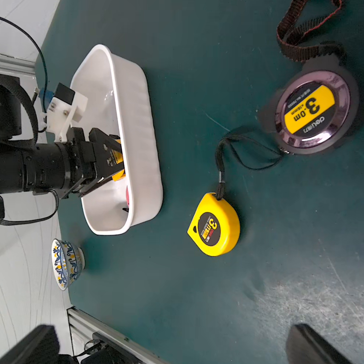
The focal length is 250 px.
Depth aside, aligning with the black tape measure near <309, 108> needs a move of 10 centimetres right and 6 centimetres up.
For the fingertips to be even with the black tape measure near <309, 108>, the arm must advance 12 centimetres.
